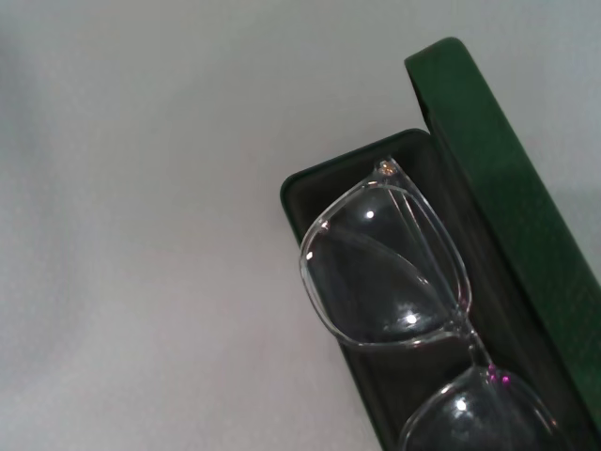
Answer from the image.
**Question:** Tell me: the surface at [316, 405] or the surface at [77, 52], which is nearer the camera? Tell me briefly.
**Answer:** It's the surface at [316, 405].

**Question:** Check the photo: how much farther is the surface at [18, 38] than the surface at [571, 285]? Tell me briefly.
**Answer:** Roughly 13.6 cm farther from the camera.

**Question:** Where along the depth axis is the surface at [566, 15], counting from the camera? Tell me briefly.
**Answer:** Roughly 24.4 cm from the viewpoint.

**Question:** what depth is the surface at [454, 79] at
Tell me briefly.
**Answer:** About 15.1 cm.

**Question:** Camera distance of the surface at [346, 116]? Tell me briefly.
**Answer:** Estimated at 25.6 cm.

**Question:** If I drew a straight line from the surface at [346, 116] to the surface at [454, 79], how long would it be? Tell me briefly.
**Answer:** About 10.7 cm, straight-line.

